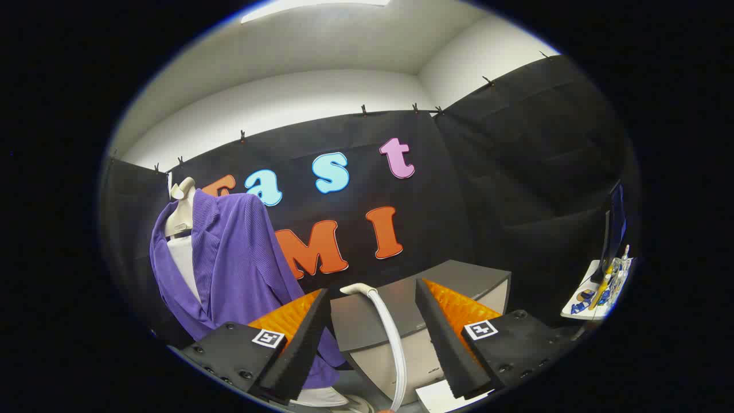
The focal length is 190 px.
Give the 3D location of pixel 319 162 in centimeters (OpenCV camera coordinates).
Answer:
(-31.0, -35.4, 104.8)

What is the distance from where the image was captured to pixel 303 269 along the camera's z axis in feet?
3.127

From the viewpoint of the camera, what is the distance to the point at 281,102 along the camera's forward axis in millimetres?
1140

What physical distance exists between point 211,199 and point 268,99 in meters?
1.447

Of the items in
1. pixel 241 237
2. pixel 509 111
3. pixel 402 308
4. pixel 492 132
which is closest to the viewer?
pixel 241 237

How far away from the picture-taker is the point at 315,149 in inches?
41.66

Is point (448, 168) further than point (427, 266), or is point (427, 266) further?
point (448, 168)

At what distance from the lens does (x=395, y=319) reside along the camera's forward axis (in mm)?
422

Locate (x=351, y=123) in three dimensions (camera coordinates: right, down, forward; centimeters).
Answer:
(-14.2, -71.2, 114.7)

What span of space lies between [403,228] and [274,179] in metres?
0.835

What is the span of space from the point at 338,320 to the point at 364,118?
1349 millimetres

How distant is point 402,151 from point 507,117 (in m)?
0.790

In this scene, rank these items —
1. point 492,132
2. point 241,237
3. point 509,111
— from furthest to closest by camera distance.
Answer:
point 492,132, point 509,111, point 241,237

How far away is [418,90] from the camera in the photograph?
1543 millimetres

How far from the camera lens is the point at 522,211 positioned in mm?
876

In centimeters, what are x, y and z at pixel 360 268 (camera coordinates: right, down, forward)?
(-6.6, 35.9, 103.5)

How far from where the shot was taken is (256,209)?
34.6 cm

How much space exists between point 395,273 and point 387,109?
4.765ft

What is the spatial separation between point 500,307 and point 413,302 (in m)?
0.319

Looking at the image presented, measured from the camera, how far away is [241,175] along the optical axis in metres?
0.927

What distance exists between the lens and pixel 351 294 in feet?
2.262

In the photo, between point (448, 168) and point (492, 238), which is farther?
point (448, 168)

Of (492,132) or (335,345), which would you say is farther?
(492,132)
